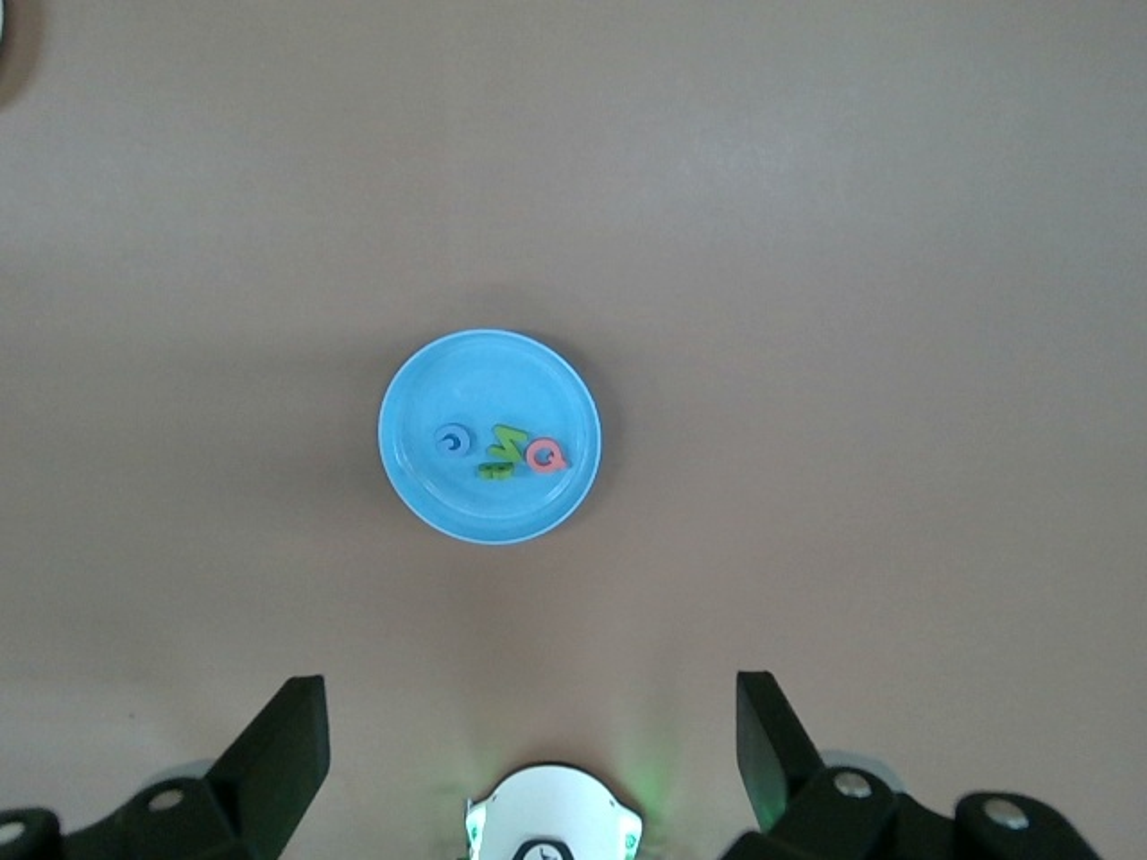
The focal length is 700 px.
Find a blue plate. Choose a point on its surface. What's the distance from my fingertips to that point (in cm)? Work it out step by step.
Where the fingertips would meet: pixel (531, 685), depth ≈ 16.4 cm
Blue plate: pixel (488, 488), depth ≈ 65.0 cm
Ahead = object depth − fingertip depth = 65.0 − 16.4 = 48.6 cm
Right of the fingertips ≈ -7.2 cm
Down from the fingertips ≈ -0.8 cm
Total distance = √(ahead² + right² + down²) = √(48.6² + (-7.2)² + (-0.8)²) = 49.1 cm
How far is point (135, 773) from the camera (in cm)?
76.8
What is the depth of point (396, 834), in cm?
76.9
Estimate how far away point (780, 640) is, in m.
0.679
